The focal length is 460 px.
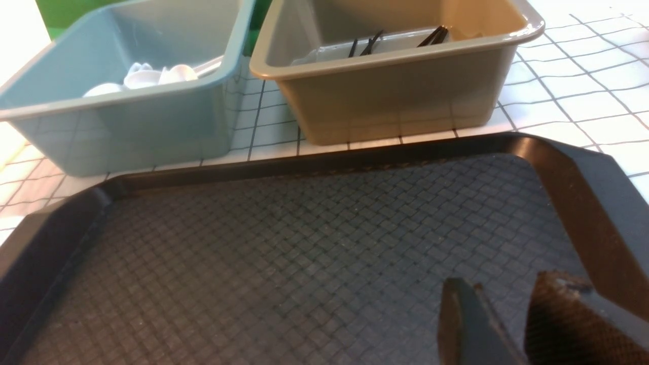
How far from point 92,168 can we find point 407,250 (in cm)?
33.3

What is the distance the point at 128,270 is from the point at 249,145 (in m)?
0.176

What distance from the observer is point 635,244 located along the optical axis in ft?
0.800

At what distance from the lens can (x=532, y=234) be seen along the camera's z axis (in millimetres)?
302

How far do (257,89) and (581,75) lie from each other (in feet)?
1.166

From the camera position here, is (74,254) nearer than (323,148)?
Yes

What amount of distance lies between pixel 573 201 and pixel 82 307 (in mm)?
340

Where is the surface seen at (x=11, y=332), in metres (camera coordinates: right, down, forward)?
(-0.215, 0.095, 0.306)

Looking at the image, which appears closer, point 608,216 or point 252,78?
point 608,216

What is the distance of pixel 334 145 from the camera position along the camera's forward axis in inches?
17.17

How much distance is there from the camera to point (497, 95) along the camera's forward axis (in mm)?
393

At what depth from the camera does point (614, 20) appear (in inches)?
21.51

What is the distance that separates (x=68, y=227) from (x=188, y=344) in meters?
0.171

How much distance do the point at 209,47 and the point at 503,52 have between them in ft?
1.420

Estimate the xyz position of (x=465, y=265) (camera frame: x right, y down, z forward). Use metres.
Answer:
(0.084, 0.047, 0.292)

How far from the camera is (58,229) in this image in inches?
14.48

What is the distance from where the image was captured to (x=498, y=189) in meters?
0.342

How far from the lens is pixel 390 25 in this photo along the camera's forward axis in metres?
0.609

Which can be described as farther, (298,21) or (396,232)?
(298,21)

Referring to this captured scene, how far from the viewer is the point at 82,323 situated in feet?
1.018

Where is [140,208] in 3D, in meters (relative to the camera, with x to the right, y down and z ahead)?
(-0.169, 0.015, 0.404)

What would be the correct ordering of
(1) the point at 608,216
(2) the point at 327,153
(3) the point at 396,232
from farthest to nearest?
(2) the point at 327,153 → (3) the point at 396,232 → (1) the point at 608,216

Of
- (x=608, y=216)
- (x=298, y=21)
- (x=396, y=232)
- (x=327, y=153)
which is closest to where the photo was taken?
(x=608, y=216)
